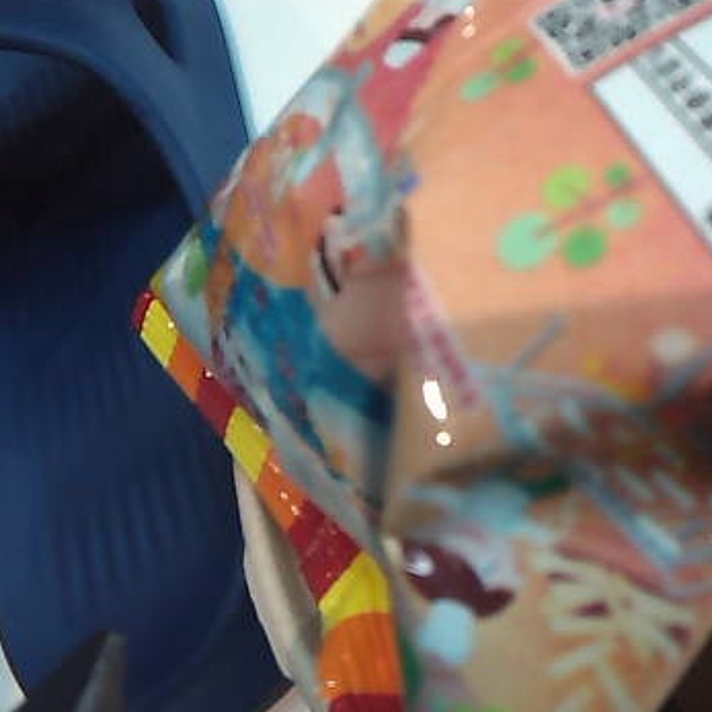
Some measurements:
Q: How far in the gripper's pointing direction does the blue slipper at pixel (97,132) lie beyond the fingertips, in millimetres? Format: JSON
A: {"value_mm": 205}
Q: hmm, the blue slipper at pixel (97,132)... left of my hand or right? Format: JSON
A: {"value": "left"}
